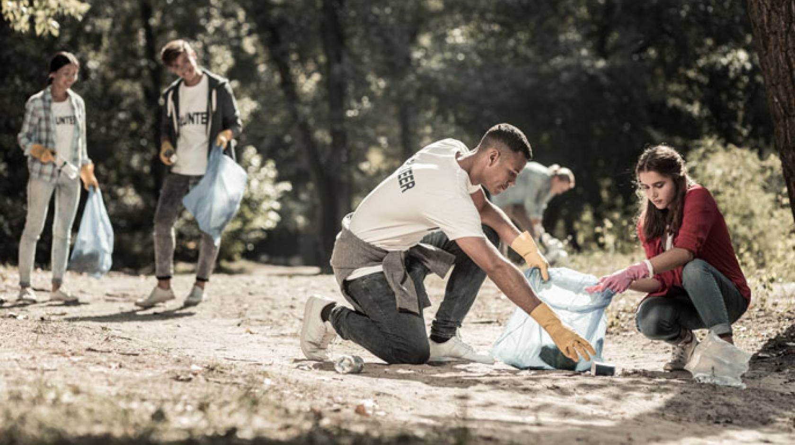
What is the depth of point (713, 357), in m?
5.17
